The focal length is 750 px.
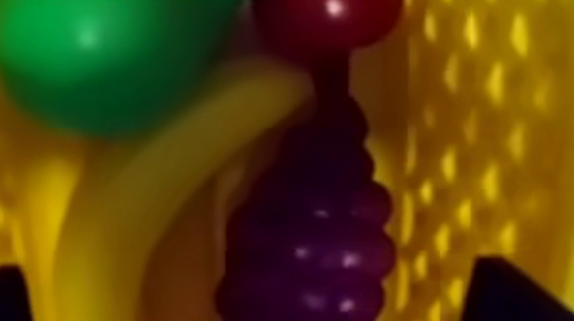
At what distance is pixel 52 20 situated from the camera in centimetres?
18.4

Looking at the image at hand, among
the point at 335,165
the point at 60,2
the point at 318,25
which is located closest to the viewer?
the point at 60,2

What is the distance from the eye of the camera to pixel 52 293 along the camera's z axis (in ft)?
0.800

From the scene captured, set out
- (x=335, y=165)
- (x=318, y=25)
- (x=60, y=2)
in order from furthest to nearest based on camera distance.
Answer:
(x=335, y=165) → (x=318, y=25) → (x=60, y=2)

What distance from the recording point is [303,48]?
22.1 cm

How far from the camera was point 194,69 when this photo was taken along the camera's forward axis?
0.688 feet

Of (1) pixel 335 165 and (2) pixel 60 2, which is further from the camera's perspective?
(1) pixel 335 165

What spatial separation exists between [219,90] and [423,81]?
6.8 centimetres

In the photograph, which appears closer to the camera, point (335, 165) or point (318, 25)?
point (318, 25)

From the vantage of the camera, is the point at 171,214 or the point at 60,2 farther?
the point at 171,214

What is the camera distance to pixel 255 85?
229mm

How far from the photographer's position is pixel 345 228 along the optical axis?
226mm

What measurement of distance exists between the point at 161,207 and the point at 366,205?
0.064 meters

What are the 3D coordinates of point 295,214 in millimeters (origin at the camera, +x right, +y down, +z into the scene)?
(3, 17, 228)

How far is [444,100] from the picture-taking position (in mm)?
234

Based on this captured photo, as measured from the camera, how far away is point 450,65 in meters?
0.228

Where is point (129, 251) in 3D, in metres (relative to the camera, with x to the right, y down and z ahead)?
(-0.051, 0.030, 0.236)

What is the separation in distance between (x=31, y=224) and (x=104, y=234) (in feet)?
0.095

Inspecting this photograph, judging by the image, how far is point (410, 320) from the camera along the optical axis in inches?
10.40

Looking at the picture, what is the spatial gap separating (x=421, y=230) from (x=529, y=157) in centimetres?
6.6

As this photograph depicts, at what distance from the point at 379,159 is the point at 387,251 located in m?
0.040

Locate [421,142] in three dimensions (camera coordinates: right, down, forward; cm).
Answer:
(4.6, -0.6, 25.1)
